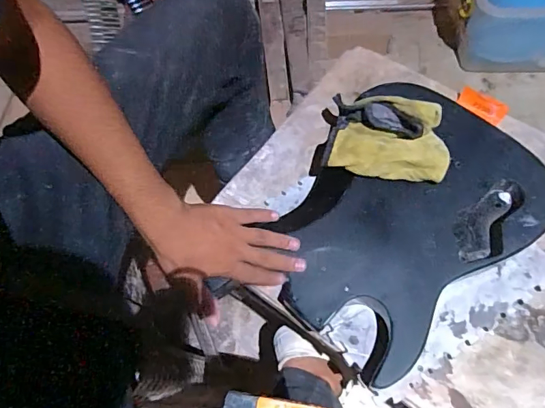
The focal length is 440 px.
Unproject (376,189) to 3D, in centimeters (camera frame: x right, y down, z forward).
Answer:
(14.0, -1.9, 59.1)

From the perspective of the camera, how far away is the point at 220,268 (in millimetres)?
513

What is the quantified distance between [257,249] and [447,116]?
0.318 metres

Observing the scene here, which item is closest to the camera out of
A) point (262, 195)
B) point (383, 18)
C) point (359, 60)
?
point (262, 195)

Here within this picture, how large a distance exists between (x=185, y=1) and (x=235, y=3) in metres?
0.058

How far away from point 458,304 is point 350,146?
0.801 feet

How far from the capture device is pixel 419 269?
53.6 centimetres

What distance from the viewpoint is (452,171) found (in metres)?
0.575

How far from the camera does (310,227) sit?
1.871 feet

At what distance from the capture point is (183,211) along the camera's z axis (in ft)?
1.567

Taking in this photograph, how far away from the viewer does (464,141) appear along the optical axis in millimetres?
591

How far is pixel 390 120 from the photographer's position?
0.578m

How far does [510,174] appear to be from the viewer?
1.886ft

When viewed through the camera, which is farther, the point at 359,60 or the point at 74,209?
the point at 359,60

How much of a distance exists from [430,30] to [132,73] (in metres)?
0.998

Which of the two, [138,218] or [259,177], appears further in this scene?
[259,177]

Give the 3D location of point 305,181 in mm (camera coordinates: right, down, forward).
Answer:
(49, -33, 651)

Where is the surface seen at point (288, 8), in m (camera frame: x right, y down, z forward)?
(0.046, -0.550, 1.233)

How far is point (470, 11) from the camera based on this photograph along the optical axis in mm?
1076

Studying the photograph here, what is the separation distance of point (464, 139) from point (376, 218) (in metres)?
0.163

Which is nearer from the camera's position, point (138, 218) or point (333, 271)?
point (138, 218)

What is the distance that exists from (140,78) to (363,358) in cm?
42.6

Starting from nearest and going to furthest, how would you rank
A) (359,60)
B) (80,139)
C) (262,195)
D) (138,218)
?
(80,139) < (138,218) < (262,195) < (359,60)
